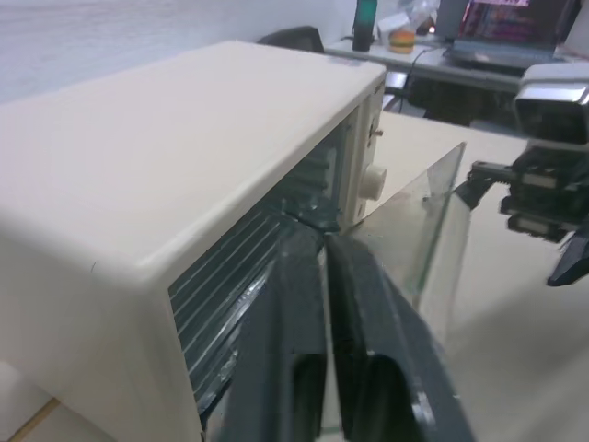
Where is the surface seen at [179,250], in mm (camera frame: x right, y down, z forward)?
(-37, 9, 115)

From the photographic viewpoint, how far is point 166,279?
0.386ft

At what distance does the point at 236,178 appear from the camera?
15.5 cm

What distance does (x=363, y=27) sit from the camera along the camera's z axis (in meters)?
1.06

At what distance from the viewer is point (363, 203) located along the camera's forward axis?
0.40 meters

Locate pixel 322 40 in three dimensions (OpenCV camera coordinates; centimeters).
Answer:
(7.6, -49.6, 97.8)

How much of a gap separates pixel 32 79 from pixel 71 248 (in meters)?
0.47

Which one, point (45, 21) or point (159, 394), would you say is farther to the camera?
point (45, 21)

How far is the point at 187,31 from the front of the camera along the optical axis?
24.91 inches

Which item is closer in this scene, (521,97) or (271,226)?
(521,97)

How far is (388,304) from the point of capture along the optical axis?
6.6cm

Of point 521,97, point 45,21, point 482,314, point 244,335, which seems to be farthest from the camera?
point 45,21

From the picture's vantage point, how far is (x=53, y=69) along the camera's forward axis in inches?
18.64

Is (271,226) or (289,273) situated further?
(271,226)

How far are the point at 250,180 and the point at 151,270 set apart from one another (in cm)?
5.9

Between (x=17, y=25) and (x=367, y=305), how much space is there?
1.824 ft

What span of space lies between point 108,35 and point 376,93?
433 mm

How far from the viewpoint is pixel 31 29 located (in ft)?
1.44

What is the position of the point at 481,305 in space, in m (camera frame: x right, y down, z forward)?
(0.162, 0.072, 0.312)

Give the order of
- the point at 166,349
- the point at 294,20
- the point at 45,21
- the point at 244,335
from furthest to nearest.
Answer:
1. the point at 294,20
2. the point at 45,21
3. the point at 166,349
4. the point at 244,335

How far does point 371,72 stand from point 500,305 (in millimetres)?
227

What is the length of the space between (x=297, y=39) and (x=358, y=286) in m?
0.94

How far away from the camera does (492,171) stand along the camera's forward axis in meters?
0.26
